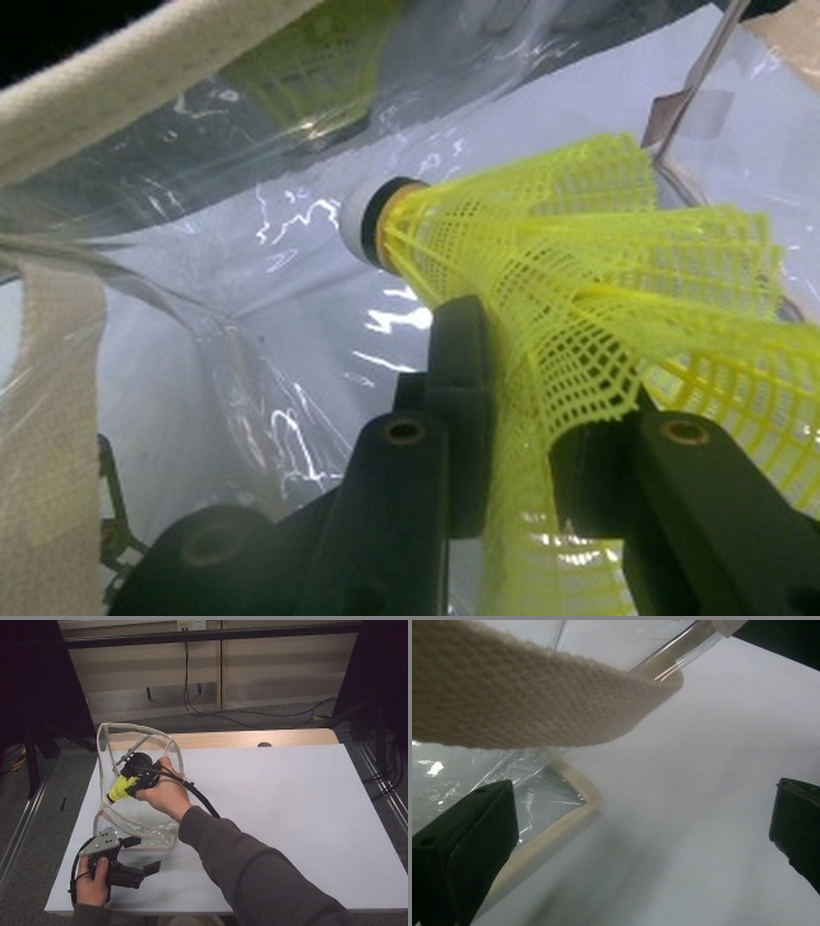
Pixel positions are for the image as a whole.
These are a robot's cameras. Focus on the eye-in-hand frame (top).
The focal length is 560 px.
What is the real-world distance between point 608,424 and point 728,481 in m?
0.017

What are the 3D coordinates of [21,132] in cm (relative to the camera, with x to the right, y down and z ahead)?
(-4.4, -2.0, 6.7)

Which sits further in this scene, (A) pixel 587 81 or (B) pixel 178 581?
(A) pixel 587 81

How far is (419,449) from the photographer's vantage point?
0.066m

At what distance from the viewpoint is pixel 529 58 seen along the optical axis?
13.02 inches

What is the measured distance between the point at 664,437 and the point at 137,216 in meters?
0.298

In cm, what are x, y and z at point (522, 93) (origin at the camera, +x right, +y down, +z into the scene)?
(6.5, -12.4, 31.8)

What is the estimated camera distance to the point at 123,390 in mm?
258

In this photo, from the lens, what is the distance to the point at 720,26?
210 mm

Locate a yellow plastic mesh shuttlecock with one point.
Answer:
(582, 308)

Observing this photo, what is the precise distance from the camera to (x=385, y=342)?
25.6 cm

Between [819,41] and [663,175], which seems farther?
[819,41]

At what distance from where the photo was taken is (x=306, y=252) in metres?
0.283

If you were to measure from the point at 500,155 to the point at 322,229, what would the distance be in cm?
10.4

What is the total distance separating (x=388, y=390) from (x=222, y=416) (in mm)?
72

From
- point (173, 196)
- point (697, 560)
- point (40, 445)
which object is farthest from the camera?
point (173, 196)

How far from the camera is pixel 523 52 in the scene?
33.2 centimetres

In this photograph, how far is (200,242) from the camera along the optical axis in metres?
0.292
